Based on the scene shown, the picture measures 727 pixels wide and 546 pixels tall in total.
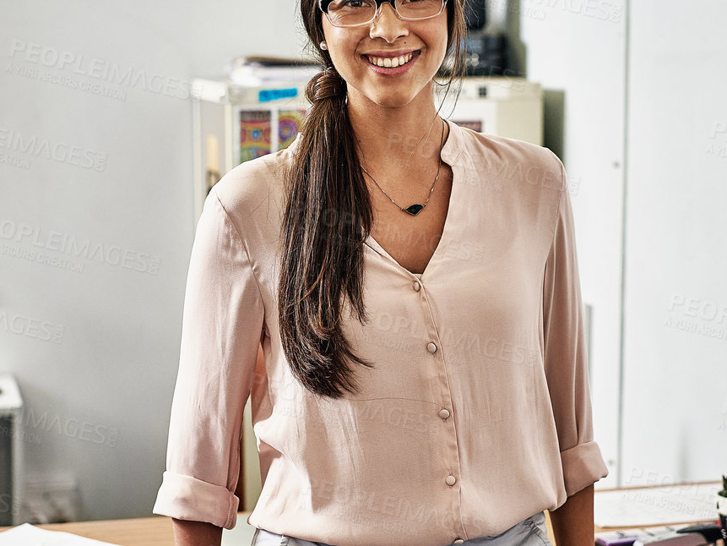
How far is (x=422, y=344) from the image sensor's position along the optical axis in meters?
1.36

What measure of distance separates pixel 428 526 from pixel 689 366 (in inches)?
49.7

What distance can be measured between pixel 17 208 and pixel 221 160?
628 mm

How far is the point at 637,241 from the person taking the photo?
266cm

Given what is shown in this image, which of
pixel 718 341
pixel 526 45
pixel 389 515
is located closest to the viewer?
pixel 389 515

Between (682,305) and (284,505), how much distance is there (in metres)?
1.33

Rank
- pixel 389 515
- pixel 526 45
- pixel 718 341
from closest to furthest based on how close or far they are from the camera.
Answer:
pixel 389 515 < pixel 718 341 < pixel 526 45

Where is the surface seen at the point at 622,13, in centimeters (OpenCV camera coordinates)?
(57, -57, 269)

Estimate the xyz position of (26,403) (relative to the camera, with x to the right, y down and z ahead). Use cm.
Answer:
(-95, 37, 349)

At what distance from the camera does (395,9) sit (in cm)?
134

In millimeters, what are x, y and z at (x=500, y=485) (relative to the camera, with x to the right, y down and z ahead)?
(153, 238, 1383)

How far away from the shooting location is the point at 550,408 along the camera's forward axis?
58.0 inches

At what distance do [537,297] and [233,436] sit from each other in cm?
39

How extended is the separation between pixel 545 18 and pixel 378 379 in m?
2.06

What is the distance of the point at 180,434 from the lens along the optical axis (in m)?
1.41

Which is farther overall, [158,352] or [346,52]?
[158,352]

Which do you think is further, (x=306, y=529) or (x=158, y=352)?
(x=158, y=352)

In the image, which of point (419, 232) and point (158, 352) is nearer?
point (419, 232)

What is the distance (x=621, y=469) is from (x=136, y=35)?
1766 millimetres

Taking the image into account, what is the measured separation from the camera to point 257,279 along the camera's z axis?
1.39 meters

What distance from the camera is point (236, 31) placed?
349 centimetres

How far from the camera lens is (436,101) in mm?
3331

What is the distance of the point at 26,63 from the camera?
3366 mm
